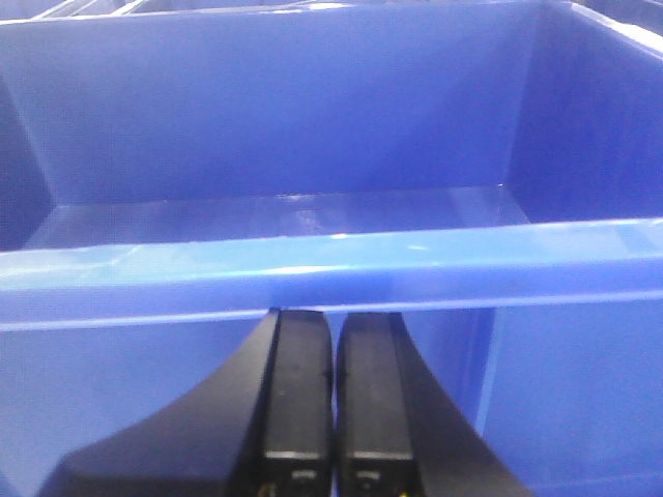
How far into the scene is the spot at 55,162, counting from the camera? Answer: Close to 44.9cm.
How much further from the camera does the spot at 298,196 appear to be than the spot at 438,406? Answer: That's about 38.6cm.
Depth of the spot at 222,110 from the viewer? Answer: Depth: 43.0cm.
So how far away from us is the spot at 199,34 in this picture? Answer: The spot at 199,34 sits about 40.0cm away.
